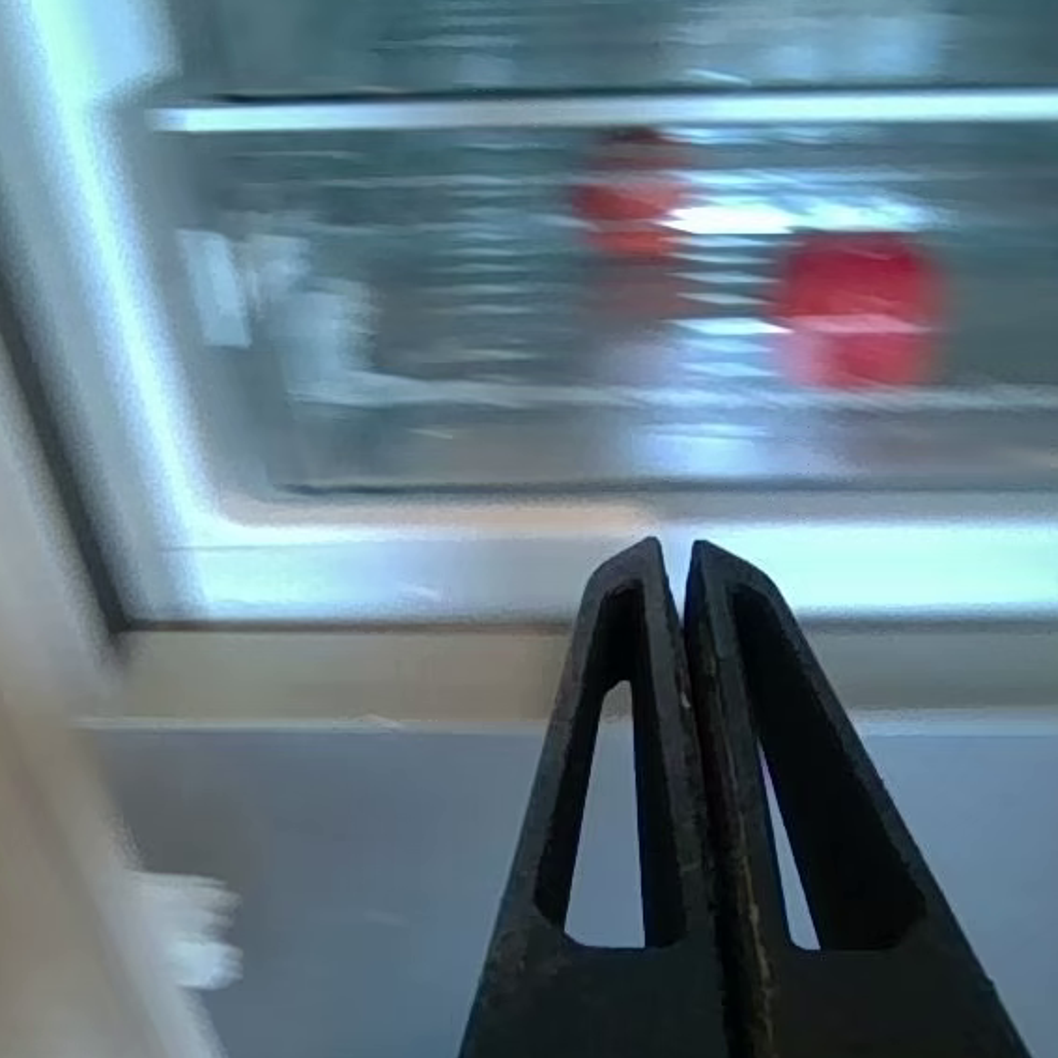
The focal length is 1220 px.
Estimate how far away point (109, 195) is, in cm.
43.4
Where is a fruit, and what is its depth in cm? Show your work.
Position in the image: (864, 307)
Endpoints: (767, 311), (943, 311)
Size in the image = 943 - 767 = 176 px
Real size ≈ 7.5 cm
Depth = focal length × real size / size in the image = 1220 × 7.5 / 176 = 52.0 cm
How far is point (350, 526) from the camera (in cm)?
52.3
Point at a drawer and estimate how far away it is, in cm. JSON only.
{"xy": [498, 386], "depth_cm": 51.6}
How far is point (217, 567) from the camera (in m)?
0.539
